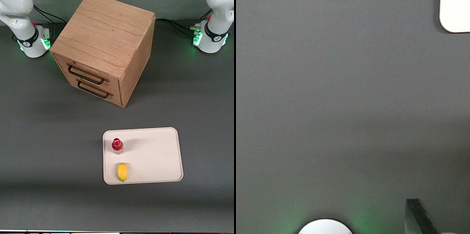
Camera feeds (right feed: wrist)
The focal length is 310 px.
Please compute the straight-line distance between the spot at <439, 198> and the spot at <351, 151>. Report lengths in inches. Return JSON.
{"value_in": 9.9}

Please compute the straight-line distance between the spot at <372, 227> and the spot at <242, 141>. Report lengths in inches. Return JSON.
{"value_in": 15.1}

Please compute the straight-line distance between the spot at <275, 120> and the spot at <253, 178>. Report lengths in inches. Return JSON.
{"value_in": 6.2}

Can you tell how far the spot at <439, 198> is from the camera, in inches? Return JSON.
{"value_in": 30.1}

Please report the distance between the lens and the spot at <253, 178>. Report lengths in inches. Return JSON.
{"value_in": 28.2}

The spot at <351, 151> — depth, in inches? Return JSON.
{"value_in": 28.0}

